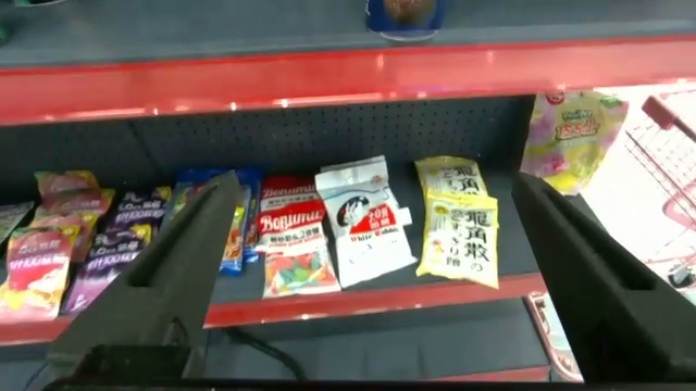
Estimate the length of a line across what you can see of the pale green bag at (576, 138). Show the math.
Actual size ≈ 16.3 cm
Opposite edges: (532, 116), (606, 153)
Size in the image = √((606 - 532)² + (153 - 116)²) = 83 px
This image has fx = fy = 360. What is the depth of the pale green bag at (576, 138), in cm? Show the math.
Depth = focal length · actual size / size in the image = 360 · 16.3 / 83 = 70.7 cm
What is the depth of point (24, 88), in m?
0.268
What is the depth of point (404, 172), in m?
0.773
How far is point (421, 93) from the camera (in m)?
0.294
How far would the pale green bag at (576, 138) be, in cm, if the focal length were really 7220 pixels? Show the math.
Depth = focal length · actual size / size in the image = 7220 · 16.3 / 83 = 1417.9 cm
